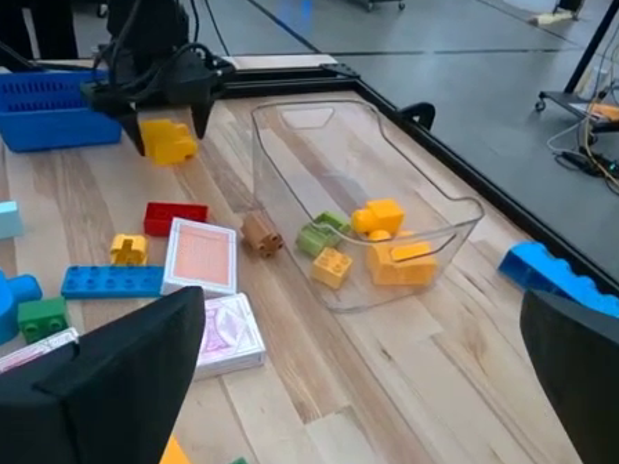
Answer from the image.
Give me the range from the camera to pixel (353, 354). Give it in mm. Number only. 412
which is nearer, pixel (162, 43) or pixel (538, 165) pixel (162, 43)
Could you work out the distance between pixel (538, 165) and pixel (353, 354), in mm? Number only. 2828
